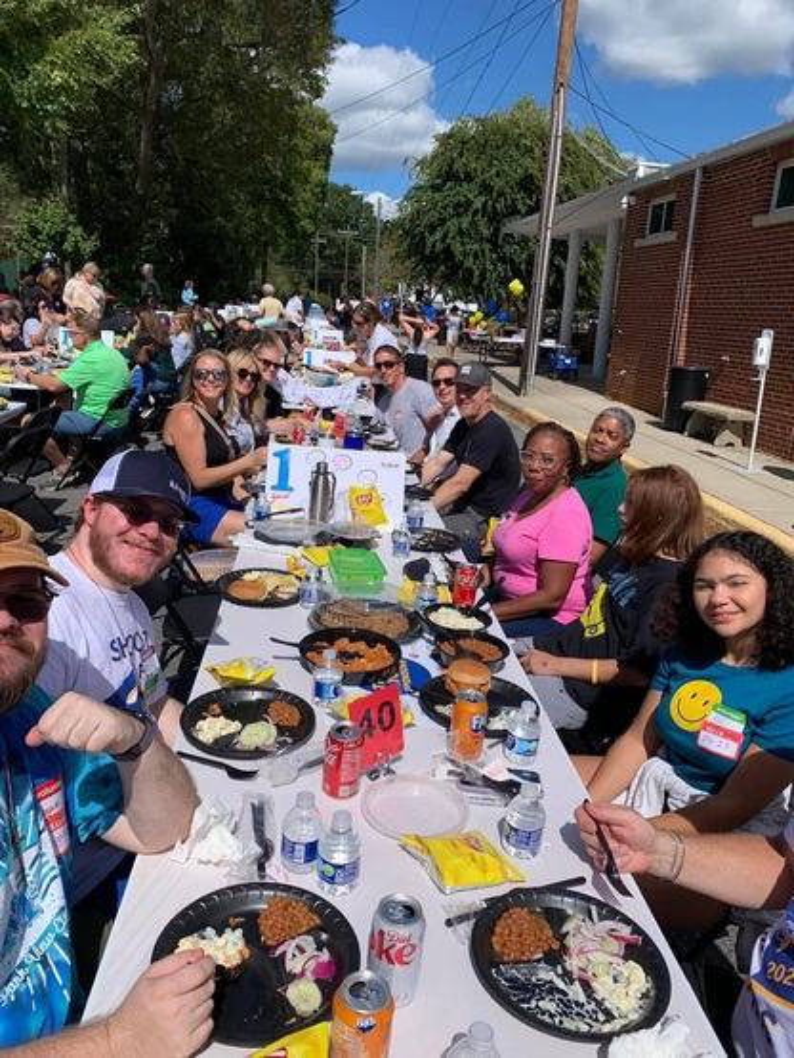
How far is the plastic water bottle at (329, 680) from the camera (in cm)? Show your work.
Opposite edges: (327, 647), (328, 705)
Physical size: about 18.4 cm
Apparent size = sqrt((328 - 327)^2 + (705 - 647)^2) = 58 px
Focal length: about 770 px
Depth = focal length * physical size / apparent size = 770 * 18.4 / 58 = 244.3 cm
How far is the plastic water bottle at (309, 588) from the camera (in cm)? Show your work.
Opposite edges: (311, 567), (311, 609)
Physical size: about 18.2 cm
Apparent size = 609 - 567 = 42 px
Depth = focal length * physical size / apparent size = 770 * 18.2 / 42 = 333.7 cm
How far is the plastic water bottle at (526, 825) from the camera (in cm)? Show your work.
Opposite edges: (529, 781), (517, 858)
Physical size: about 18.9 cm
Apparent size = sqrt((529 - 517)^2 + (858 - 781)^2) = 78 px
Depth = focal length * physical size / apparent size = 770 * 18.9 / 78 = 186.6 cm
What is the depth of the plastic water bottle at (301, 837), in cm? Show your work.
Opposite edges: (304, 791), (299, 875)
Physical size: about 18.8 cm
Apparent size = sqrt((304 - 299)^2 + (875 - 791)^2) = 84 px
Depth = focal length * physical size / apparent size = 770 * 18.8 / 84 = 172.3 cm
